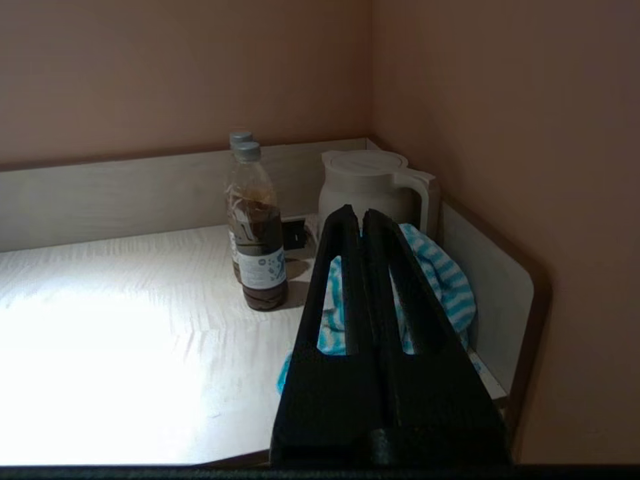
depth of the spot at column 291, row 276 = 27.1 inches
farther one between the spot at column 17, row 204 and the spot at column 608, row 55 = the spot at column 17, row 204
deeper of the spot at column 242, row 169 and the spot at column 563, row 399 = the spot at column 242, row 169
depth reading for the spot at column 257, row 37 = 28.6 inches
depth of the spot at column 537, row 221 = 16.2 inches
